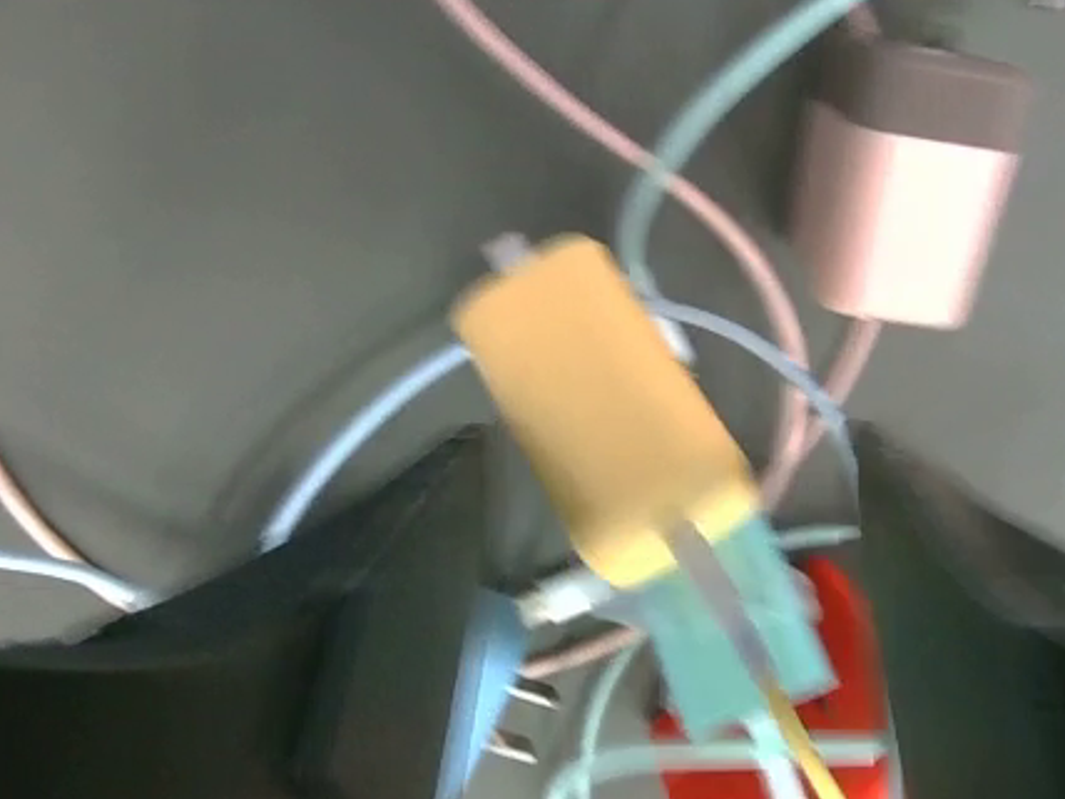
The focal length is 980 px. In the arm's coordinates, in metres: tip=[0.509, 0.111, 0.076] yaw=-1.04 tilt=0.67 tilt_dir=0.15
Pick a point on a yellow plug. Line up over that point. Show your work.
Yellow plug: at (630, 451)
Spot straight below the gripper: (668, 447)
Gap right in the image ≈ -0.010 m
Gap up in the image ≈ 0.007 m
Image right, in the arm's axes = (cos(yaw), sin(yaw)) = (cos(-1.04), sin(-1.04)) = (0.506, -0.862)
Image up, in the arm's axes = (-sin(yaw), cos(yaw)) = (0.862, 0.506)
Move = gap right × image right + gap up × image up = -0.010 × (0.506, -0.862) + 0.007 × (0.862, 0.506) = (0.001, 0.012) m
Goal = tip + move = (0.509, 0.111) + (0.001, 0.012) = (0.510, 0.123) m
Distance to move = √(0.001² + 0.012²) = 0.012 m
Lined up before moving (within 0.02 m)? 0.012 < 0.02, so yes
